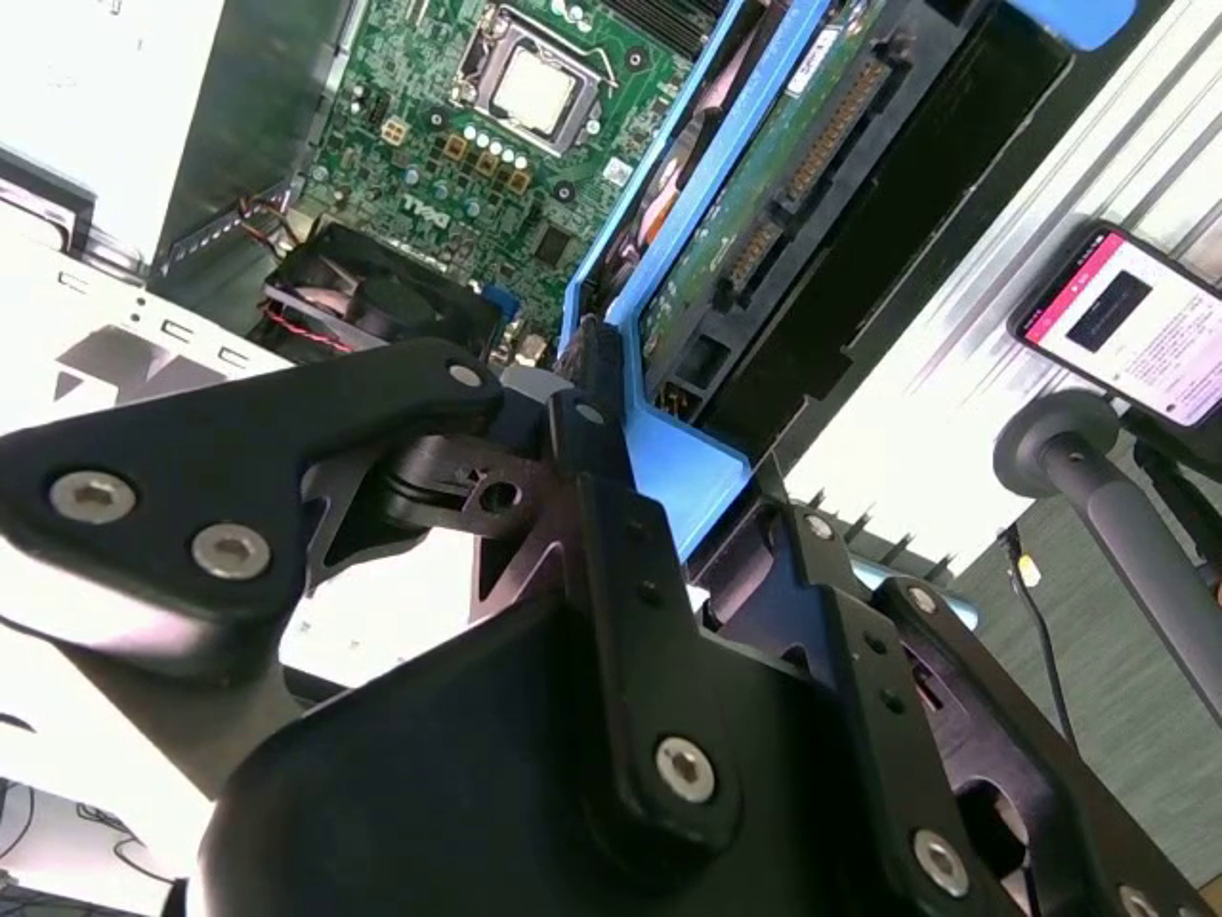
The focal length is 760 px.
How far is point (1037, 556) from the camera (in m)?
1.647
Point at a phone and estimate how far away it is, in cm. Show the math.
Pixel: (1121, 316)
Endpoints: (1101, 387), (1172, 260)
Size in pixels = √((1172 − 1101)² + (387 − 260)²) = 145 px
Physical size ≈ 8.2 cm
Distance = focal length × physical size / size in pixels = 760 × 8.2 / 145 = 43.0 cm
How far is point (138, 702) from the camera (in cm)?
6.3
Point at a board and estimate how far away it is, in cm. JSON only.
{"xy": [422, 195], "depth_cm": 40.7}
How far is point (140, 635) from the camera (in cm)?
6.2
